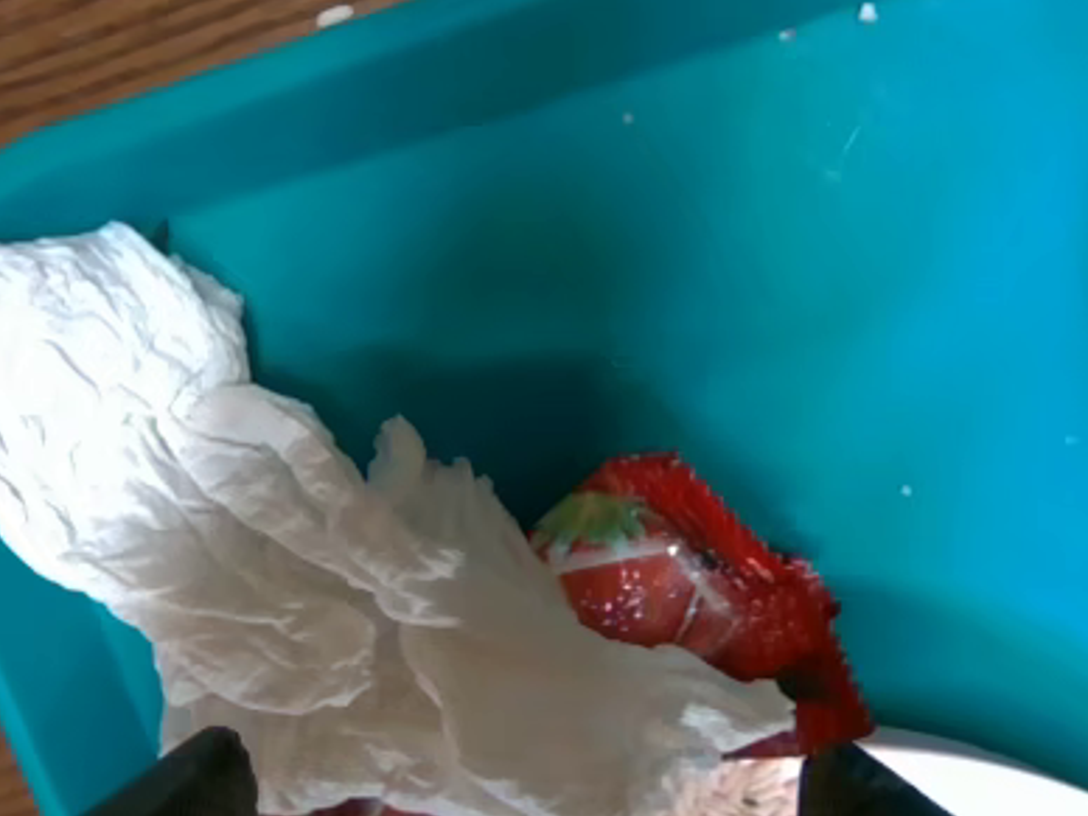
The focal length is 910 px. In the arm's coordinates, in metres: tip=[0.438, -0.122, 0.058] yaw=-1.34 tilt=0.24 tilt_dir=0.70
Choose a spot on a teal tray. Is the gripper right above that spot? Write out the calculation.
Teal tray: at (618, 208)
Where the gripper would land: (534, 712)
Offset right in the picture ≈ 0.007 m
Offset up in the picture ≈ 0.059 m
Picture right, in the arm's axes = (cos(yaw), sin(yaw)) = (cos(-1.34), sin(-1.34)) = (0.229, -0.973)
Picture up, in the arm's axes = (-sin(yaw), cos(yaw)) = (0.973, 0.229)
Move = offset right × picture right + offset up × picture up = 0.007 × (0.229, -0.973) + 0.059 × (0.973, 0.229) = (0.059, 0.007) m
Goal = tip + move = (0.438, -0.122) + (0.059, 0.007) = (0.497, -0.115) m
Distance to move = √(0.059² + 0.007²) = 0.059 m
Lined up (within 0.02 m)? 0.059 ≥ 0.02, so no
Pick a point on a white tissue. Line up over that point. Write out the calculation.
White tissue: at (349, 609)
Where the gripper would land: (534, 712)
Offset right in the picture ≈ -0.026 m
Offset up in the picture ≈ 0.006 m
Picture right, in the arm's axes = (cos(yaw), sin(yaw)) = (cos(-1.34), sin(-1.34)) = (0.229, -0.973)
Picture up, in the arm's axes = (-sin(yaw), cos(yaw)) = (0.973, 0.229)
Move = offset right × picture right + offset up × picture up = -0.026 × (0.229, -0.973) + 0.006 × (0.973, 0.229) = (0.000, 0.027) m
Goal = tip + move = (0.438, -0.122) + (0.000, 0.027) = (0.438, -0.095) m
Distance to move = √(0.000² + 0.027²) = 0.027 m
Lined up to begin with (within 0.02 m)? 0.027 ≥ 0.02, so no
